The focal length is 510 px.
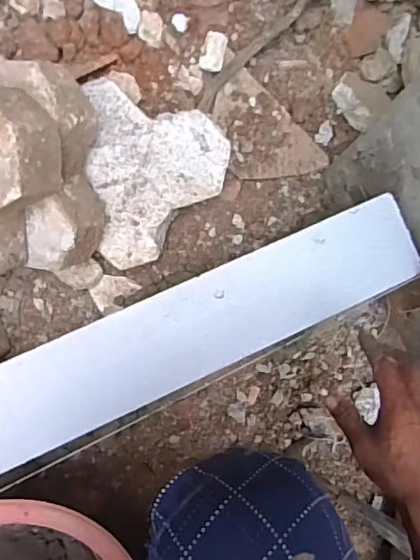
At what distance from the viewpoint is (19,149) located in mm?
479

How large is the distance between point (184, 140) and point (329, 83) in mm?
259

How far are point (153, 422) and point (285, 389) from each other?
201mm

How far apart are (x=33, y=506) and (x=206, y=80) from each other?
1.844ft

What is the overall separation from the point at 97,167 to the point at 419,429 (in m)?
0.45

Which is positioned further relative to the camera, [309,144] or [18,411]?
[309,144]

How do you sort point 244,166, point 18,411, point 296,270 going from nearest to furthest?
1. point 18,411
2. point 296,270
3. point 244,166

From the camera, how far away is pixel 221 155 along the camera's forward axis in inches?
25.94

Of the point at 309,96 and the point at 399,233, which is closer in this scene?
the point at 399,233

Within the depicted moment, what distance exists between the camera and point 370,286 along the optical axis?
0.59m

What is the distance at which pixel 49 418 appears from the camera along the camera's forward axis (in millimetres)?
507

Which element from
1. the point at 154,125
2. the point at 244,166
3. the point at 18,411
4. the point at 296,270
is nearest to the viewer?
the point at 18,411

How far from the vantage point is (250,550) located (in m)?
0.25

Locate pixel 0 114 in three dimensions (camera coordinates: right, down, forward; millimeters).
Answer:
(-180, -136, 478)

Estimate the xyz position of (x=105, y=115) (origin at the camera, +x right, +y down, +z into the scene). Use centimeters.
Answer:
(-11.8, -17.7, 62.4)

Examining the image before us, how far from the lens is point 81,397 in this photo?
512 mm

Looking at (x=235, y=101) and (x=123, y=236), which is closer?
(x=123, y=236)

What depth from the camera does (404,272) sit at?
59.7 cm

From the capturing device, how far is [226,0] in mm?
729

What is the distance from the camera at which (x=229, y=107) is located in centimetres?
72.6

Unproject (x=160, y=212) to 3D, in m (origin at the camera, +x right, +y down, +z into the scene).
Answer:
(-0.060, -0.076, 0.649)

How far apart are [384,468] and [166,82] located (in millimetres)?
541

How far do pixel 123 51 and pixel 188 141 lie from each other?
0.15 m
